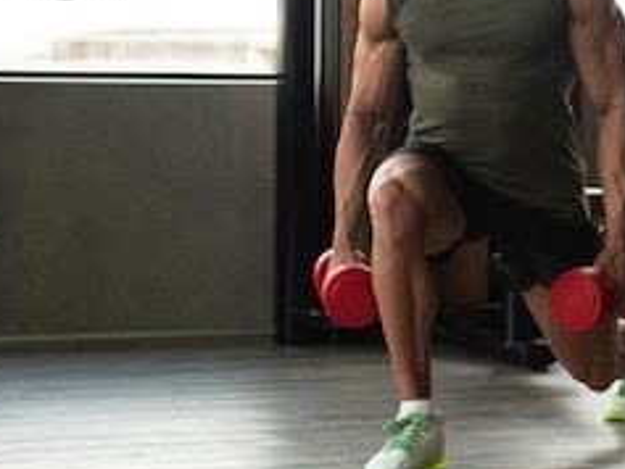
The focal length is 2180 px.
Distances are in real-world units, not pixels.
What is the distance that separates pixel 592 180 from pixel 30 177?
70.1 inches

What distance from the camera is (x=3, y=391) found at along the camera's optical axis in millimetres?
4965

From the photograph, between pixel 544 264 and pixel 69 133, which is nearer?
pixel 544 264

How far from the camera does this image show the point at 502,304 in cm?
551

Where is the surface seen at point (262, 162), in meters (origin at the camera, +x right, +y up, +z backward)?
(-0.14, 0.20, -6.02)

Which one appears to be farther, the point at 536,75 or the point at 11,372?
the point at 11,372

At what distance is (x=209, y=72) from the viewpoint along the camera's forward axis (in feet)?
19.9

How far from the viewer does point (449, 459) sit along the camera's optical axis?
4.13m

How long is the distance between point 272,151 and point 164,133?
0.32 m

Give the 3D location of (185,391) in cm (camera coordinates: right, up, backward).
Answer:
(-29, -36, -499)

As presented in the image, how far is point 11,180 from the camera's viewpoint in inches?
226

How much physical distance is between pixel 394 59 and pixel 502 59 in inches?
7.9

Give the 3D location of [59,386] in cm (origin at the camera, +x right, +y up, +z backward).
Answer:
(-58, -35, -505)

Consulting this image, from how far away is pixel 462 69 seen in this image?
13.2 feet

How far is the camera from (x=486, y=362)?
5432mm

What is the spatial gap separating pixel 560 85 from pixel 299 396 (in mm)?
1195

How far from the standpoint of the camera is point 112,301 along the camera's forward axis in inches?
230

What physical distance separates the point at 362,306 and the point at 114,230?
2.13m

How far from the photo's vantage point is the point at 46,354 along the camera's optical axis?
560cm

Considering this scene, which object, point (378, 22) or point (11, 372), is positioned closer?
point (378, 22)

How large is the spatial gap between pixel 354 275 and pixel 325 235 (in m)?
1.92
